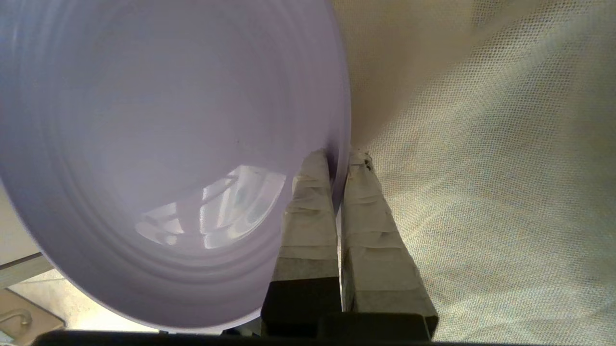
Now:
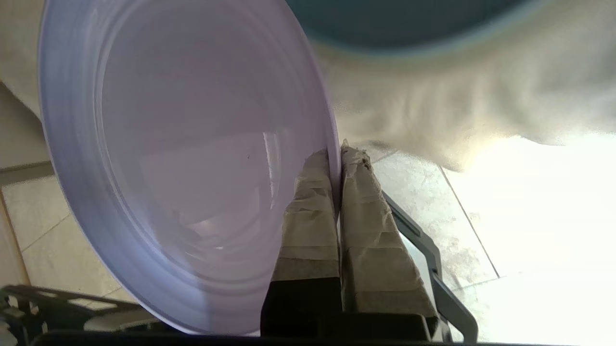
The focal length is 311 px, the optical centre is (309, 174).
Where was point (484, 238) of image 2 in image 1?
out of view
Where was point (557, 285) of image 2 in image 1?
out of view
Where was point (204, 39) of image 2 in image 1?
out of view
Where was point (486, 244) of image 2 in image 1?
out of view
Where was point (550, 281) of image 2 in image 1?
out of view
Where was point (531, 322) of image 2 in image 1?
out of view
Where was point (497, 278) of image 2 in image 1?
out of view
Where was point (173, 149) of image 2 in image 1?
out of view
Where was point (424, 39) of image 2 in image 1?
out of view
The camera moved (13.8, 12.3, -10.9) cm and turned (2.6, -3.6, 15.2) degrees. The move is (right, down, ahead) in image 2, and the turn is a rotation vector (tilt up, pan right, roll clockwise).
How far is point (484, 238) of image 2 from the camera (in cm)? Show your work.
Same point in image 1: out of view, so can't triangulate
Estimated depth ≈ 62.5 cm
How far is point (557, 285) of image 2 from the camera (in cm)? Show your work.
Same point in image 1: out of view, so can't triangulate
Estimated depth ≈ 59.2 cm
